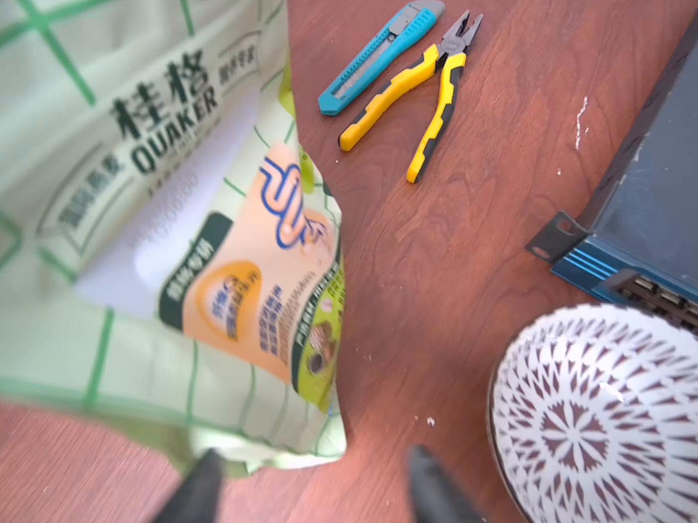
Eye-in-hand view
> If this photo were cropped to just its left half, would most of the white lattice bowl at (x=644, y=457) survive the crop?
no
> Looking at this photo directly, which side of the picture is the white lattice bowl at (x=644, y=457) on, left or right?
right
